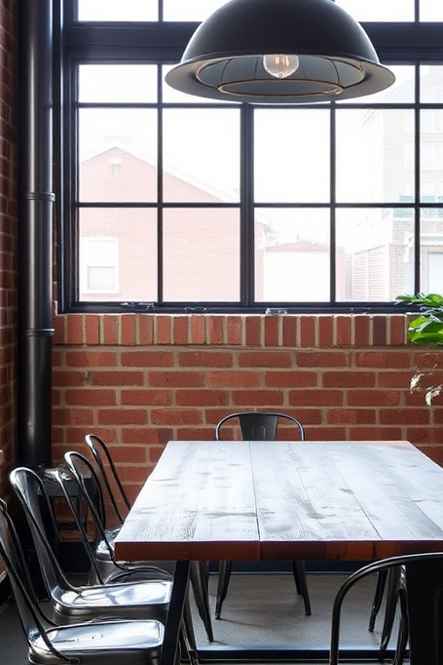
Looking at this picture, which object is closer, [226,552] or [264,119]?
[226,552]

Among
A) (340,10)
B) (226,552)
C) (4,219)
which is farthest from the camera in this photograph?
(4,219)

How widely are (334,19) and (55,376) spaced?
115 inches

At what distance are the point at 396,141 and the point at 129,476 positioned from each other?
220cm

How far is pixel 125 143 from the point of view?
5.86m

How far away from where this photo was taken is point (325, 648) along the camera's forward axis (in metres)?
4.14

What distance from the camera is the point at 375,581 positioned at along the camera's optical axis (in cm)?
527

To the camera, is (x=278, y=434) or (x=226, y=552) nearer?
(x=226, y=552)

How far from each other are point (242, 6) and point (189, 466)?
1652 millimetres

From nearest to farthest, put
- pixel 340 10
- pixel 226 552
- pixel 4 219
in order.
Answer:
pixel 226 552 → pixel 340 10 → pixel 4 219

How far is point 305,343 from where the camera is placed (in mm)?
5569

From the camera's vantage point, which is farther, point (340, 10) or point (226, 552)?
point (340, 10)

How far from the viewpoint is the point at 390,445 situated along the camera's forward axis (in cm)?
468

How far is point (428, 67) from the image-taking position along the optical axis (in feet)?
19.1

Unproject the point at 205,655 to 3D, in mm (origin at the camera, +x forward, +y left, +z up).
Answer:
(4043, 55, -1161)

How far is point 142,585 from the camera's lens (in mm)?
3621

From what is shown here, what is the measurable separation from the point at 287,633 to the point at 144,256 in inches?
86.3

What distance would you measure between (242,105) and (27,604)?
11.7 feet

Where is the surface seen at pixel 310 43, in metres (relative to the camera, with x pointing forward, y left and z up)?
(3.14, -0.25, 0.81)

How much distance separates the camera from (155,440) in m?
5.68

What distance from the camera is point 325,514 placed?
3.07 m

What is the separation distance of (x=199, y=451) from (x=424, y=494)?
1.31 metres

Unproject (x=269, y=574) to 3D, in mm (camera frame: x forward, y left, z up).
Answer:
(5594, -239, -1207)
